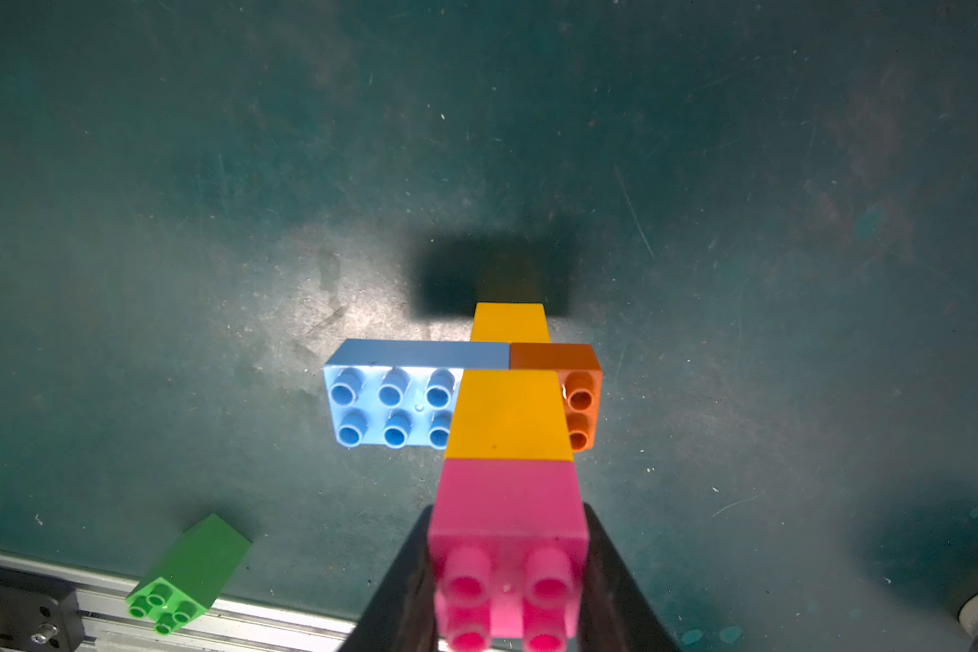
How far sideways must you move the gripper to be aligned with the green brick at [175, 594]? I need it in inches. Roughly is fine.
Just about 7 inches left.
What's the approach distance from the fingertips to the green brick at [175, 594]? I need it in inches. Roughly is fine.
Estimated 2 inches.
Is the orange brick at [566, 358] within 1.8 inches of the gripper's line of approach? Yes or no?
Yes.
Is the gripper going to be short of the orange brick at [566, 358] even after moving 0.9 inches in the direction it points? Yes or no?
Yes.
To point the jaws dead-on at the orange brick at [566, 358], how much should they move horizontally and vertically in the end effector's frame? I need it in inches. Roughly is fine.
Shift 1 inch right and 1 inch up.
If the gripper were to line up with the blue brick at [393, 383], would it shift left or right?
I'd say left.
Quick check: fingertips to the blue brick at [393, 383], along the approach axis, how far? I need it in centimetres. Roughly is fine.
The blue brick at [393, 383]: 3 centimetres.
